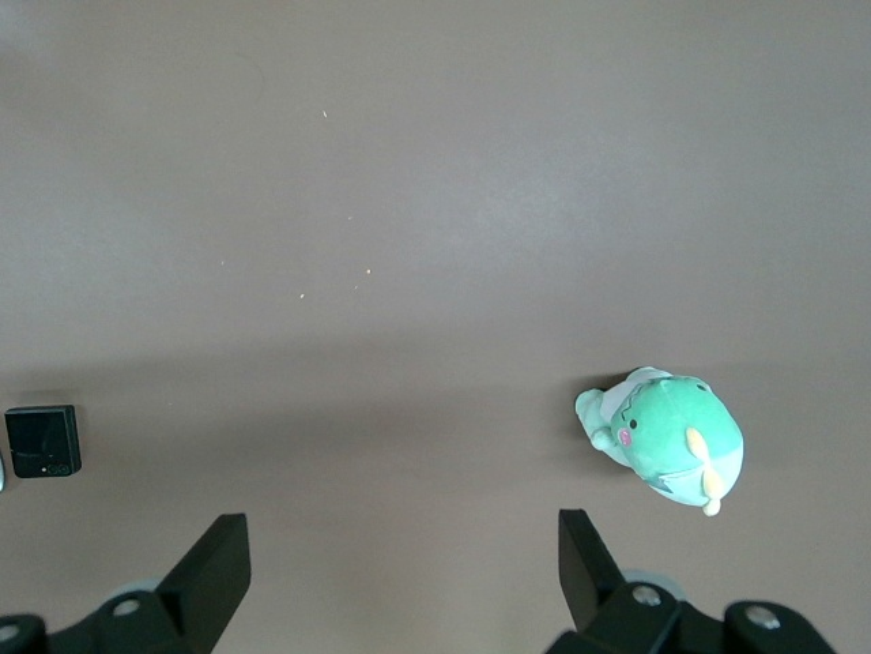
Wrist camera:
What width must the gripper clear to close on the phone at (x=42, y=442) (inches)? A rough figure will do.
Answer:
3 in
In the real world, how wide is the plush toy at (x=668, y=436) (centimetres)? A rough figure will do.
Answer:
10 cm
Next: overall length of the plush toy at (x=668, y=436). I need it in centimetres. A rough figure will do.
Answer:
15 cm
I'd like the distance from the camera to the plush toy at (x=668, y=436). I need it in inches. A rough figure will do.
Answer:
17 in
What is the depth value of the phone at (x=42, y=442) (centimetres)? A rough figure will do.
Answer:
62 cm
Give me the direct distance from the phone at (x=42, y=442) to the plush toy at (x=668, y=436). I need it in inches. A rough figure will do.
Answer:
27 in
